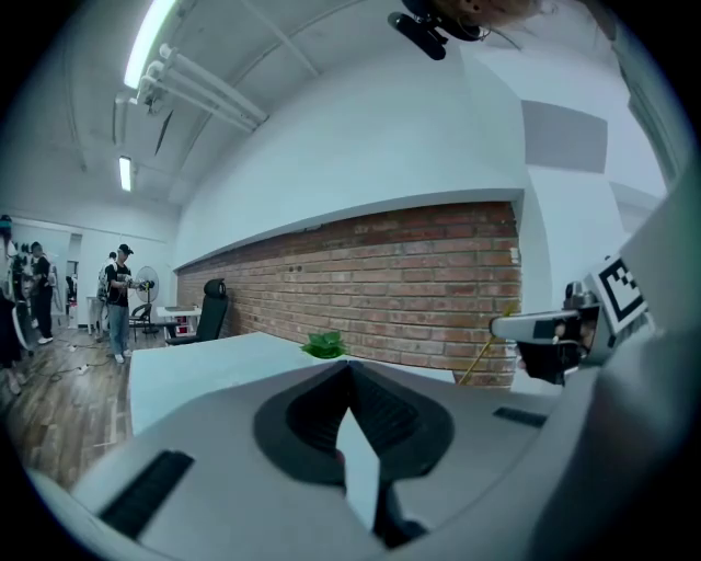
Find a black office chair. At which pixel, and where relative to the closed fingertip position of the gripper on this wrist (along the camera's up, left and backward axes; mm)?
[210, 310], offset (-212, 1243, -1083)

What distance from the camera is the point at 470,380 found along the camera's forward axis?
51.8 cm

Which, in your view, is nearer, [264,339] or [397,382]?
[397,382]

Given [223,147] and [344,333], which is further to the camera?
[223,147]

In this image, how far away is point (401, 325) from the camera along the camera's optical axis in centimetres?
67.1

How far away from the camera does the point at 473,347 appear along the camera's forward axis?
1.742 feet

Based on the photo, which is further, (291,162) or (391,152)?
(291,162)

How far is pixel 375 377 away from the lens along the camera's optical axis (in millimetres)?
84

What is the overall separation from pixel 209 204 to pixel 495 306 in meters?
2.784

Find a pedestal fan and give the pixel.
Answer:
[146,288]

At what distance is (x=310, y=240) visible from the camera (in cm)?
93.4

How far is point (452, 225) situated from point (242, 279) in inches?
59.93

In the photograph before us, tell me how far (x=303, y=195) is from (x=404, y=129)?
0.580 m

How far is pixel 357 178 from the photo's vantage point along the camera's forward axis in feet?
2.141

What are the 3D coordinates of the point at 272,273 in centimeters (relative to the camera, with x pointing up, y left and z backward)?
(5.0, 54.3, -107.8)

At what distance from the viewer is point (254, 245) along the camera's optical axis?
121.0cm

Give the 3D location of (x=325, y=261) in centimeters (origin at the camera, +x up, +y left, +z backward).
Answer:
(10.4, 13.3, -87.2)

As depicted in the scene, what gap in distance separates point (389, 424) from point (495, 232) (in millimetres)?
759

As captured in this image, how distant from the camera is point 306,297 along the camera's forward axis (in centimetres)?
91.8
